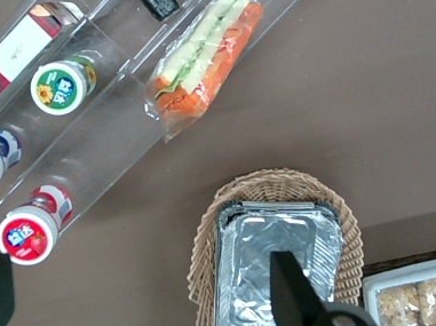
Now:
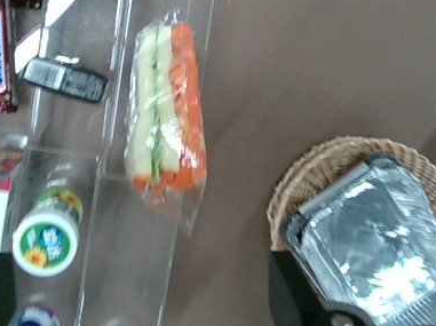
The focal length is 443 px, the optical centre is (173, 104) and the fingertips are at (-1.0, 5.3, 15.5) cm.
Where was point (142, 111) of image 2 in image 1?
[192, 40]
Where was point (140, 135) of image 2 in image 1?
[180, 54]
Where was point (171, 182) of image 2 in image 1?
[176, 102]
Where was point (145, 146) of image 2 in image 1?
[179, 63]
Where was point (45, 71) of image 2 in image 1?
out of view
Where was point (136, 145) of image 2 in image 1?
[173, 59]
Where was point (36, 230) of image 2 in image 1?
[57, 74]
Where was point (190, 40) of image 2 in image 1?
[256, 20]
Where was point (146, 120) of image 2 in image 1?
[190, 48]
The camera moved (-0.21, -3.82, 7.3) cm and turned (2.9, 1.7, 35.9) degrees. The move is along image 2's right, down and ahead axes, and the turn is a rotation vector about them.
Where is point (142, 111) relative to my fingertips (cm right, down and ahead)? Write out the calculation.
Match in image 1: (192, 40)
Lens distortion: small
Corrected for the turn = (192, 40) rotated by (-2.9, -1.7, -35.9) degrees = (145, 66)
Shift in y = 66 - 111 = -45 px
Pixels from centre = 66 - 104 = -38 px
Depth = (focal length · move down - pixels from centre · move ahead) / shift = (443 · (-3.82) - (-38) · 7.3) / (-45) = (-1692.26 - (-277.4)) / (-45) = -1414.86 / (-45) = 31.4 cm
Right of the camera = (x - centre x) · depth / focal length = (142 - 173) · 31.4 / 443 = -2.2 cm
Down from the camera = (y - centre y) · depth / focal length = (111 - 104) · 31.4 / 443 = 0.5 cm
From the fingertips = (right, down, depth) - fingertips = (-2.2, 0.5, 31.4) - (-1.0, 5.3, 15.5) = (-1.2, -4.8, 15.9) cm
Between the fingers? no
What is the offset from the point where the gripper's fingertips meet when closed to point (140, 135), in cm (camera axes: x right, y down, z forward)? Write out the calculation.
Match in image 1: (180, 54)
Lens distortion: small
Corrected for the turn = (180, 54) rotated by (-2.9, -1.7, -35.9) degrees = (144, 84)
Shift in y = 84 - 135 = -51 px
Pixels from centre = 84 - 104 = -20 px
Depth = (focal length · move down - pixels from centre · move ahead) / shift = (443 · (-3.82) - (-20) · 7.3) / (-51) = (-1692.26 - (-146)) / (-51) = -1546.26 / (-51) = 30.3 cm
Right of the camera = (x - centre x) · depth / focal length = (140 - 173) · 30.3 / 443 = -2.3 cm
Down from the camera = (y - centre y) · depth / focal length = (135 - 104) · 30.3 / 443 = 2.1 cm
From the fingertips = (right, down, depth) - fingertips = (-2.3, 2.1, 30.3) - (-1.0, 5.3, 15.5) = (-1.3, -3.2, 14.8) cm
Between the fingers? no
